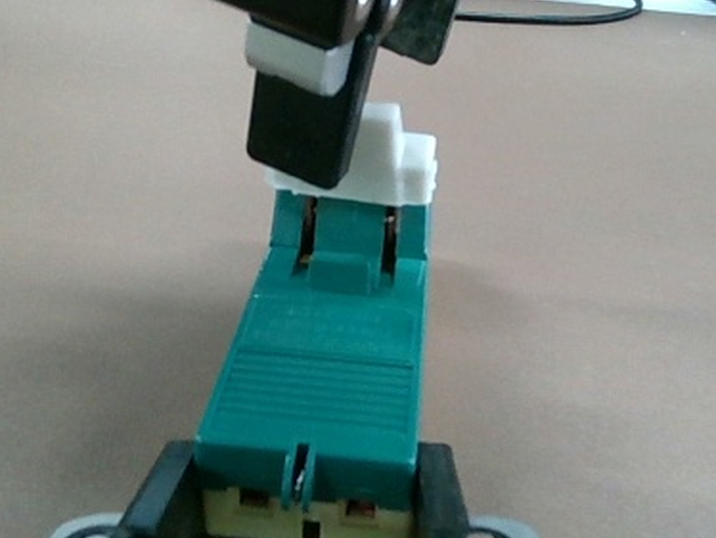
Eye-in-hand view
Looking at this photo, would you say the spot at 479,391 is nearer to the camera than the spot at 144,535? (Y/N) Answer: N.
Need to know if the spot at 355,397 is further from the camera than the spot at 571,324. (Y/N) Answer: N.
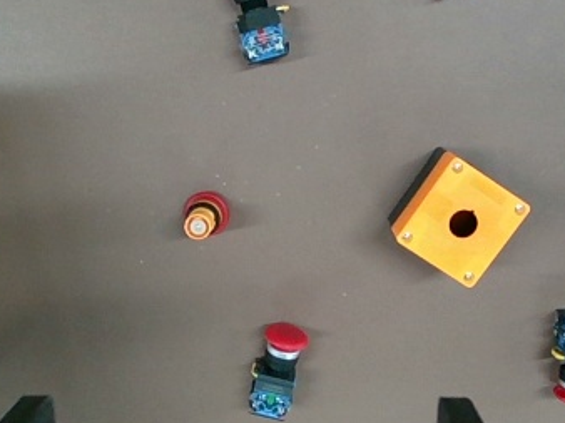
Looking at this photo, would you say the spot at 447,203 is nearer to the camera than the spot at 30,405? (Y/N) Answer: N.
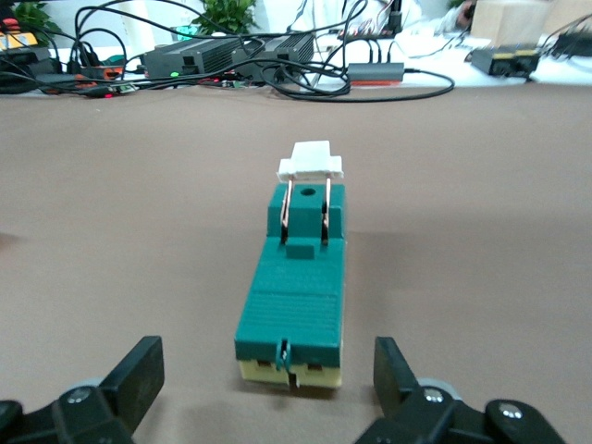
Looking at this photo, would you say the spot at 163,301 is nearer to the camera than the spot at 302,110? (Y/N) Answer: Y.
